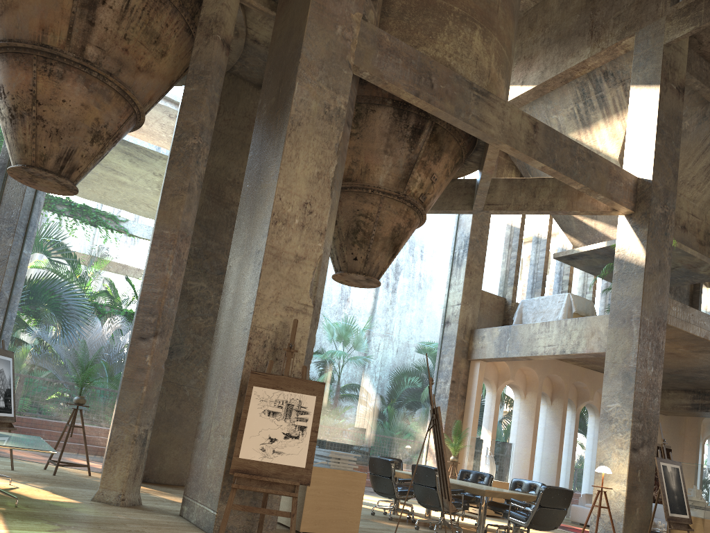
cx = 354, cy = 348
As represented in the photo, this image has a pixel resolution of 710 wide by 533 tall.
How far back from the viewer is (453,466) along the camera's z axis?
1373 cm

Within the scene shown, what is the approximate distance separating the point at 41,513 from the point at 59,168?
4315mm

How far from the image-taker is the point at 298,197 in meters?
6.19

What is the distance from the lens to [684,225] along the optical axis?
1420 centimetres

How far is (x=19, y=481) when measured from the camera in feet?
23.2

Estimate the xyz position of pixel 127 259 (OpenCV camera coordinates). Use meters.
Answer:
(-20.55, -8.03, 54.99)

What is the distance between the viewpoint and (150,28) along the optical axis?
744 cm

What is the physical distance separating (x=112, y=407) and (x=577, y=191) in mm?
33952

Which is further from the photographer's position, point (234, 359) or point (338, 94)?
point (338, 94)

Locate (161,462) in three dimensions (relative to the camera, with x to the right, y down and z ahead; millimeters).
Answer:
(-2886, 1696, 9107)

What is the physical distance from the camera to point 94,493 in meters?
7.07

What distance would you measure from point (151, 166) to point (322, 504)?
1701 inches

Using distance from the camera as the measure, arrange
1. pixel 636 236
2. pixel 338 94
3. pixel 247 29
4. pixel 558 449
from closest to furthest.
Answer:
pixel 338 94, pixel 247 29, pixel 636 236, pixel 558 449

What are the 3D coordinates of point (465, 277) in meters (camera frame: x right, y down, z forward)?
(2.58, -1.65, 14.20)

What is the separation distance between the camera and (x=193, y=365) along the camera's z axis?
941 cm

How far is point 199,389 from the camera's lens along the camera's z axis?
9.46 metres

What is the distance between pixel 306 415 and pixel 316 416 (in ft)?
0.31

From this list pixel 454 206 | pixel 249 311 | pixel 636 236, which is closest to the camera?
pixel 249 311

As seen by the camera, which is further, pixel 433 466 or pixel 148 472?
pixel 433 466

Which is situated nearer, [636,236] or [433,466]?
[636,236]

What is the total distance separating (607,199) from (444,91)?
12.1ft

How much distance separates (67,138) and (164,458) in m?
4.58

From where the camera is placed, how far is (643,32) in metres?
11.3
